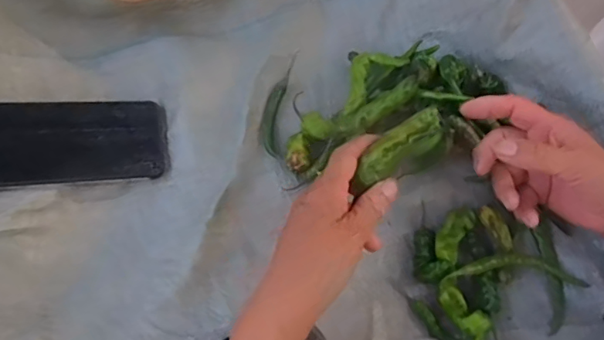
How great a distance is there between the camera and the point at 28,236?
505mm

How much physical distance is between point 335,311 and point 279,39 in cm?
28.3

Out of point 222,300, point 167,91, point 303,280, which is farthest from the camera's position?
point 167,91

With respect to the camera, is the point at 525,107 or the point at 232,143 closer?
the point at 525,107

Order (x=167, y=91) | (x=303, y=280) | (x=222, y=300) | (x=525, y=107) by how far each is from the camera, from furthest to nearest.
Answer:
1. (x=167, y=91)
2. (x=222, y=300)
3. (x=525, y=107)
4. (x=303, y=280)

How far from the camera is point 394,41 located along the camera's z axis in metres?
0.543

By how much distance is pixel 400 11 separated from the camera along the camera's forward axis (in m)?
0.531

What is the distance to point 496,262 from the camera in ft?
1.378

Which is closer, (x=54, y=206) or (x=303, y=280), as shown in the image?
(x=303, y=280)

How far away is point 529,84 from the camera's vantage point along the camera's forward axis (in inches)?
18.06

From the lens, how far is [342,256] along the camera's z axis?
353mm

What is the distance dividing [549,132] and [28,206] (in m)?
0.444

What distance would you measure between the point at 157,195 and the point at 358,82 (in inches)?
8.61

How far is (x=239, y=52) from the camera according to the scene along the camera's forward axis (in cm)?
55.5

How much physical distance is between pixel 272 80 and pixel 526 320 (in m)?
0.329

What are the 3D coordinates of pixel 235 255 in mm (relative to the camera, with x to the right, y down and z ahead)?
(-55, 76, 493)

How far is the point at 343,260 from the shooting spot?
35.2cm

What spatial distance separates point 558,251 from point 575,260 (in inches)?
0.64

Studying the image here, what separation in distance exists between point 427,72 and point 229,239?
0.235 meters

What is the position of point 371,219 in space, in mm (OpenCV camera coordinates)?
(50, 35, 368)

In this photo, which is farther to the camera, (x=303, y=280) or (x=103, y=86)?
(x=103, y=86)

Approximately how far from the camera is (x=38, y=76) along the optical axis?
56.7 centimetres

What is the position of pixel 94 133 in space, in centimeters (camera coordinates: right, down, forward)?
(-74.5, -13.8, 212.8)
